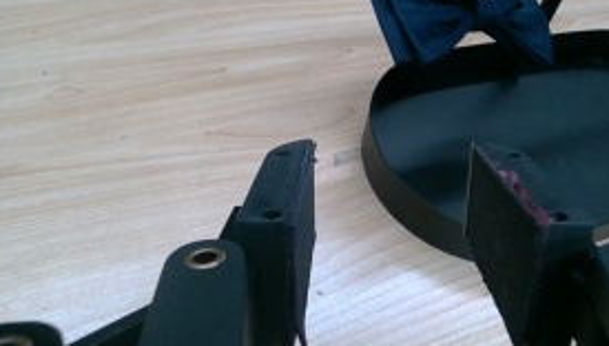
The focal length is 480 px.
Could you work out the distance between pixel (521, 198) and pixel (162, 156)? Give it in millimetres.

Approx. 244 mm

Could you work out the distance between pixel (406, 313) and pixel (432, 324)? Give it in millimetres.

Approx. 14 mm

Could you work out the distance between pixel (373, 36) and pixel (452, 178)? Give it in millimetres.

Approx. 150 mm

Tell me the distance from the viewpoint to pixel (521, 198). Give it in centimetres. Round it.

Approx. 8 cm

